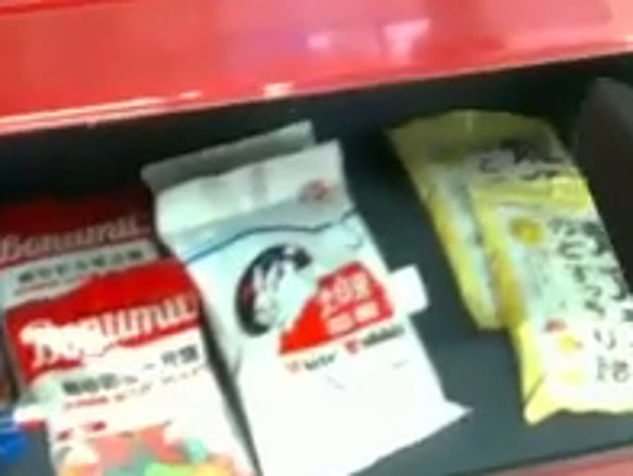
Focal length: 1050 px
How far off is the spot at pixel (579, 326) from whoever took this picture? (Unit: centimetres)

75.0 centimetres

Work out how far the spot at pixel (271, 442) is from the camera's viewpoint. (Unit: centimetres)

66.3 centimetres

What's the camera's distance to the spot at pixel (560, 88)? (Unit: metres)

0.900 metres

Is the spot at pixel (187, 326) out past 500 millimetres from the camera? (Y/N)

Y

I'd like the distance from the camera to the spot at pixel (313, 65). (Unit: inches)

13.1 inches

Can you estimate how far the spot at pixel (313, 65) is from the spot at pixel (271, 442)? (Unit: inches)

14.8 inches

